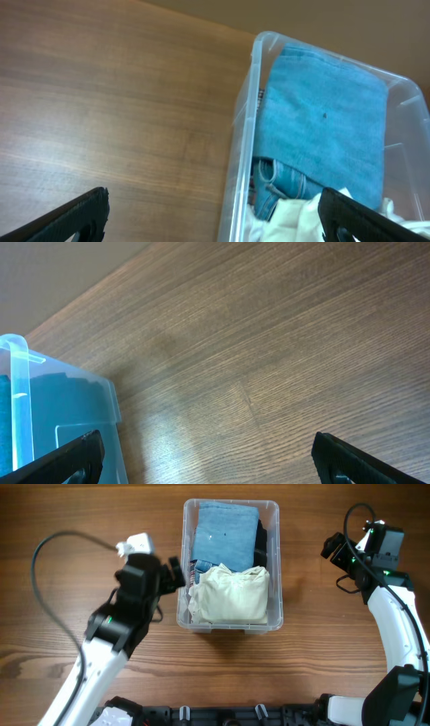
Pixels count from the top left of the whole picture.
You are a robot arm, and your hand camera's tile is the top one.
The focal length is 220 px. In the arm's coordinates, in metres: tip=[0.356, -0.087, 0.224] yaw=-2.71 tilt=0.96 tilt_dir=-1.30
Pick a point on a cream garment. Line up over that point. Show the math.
Cream garment: pixel (295, 215)
Spot straight below the gripper: (175, 223)
Error right in the image ≈ 0.115 m
Error up in the image ≈ 0.005 m
Image right, in the arm's axes = (cos(yaw), sin(yaw)) = (cos(-2.71), sin(-2.71)) = (-0.908, -0.418)
Image up, in the arm's axes = (-sin(yaw), cos(yaw)) = (0.418, -0.908)
Move = error right * image right + error up * image up = 0.115 * (-0.908, -0.418) + 0.005 * (0.418, -0.908) = (-0.102, -0.053) m
Target = tip + move = (0.356, -0.087) + (-0.102, -0.053) = (0.254, -0.140) m
Length of the move = sqrt((-0.102)^2 + (-0.053)^2) = 0.115 m
Lined up to begin with (within 0.02 m)? 0.115 >= 0.02, so no
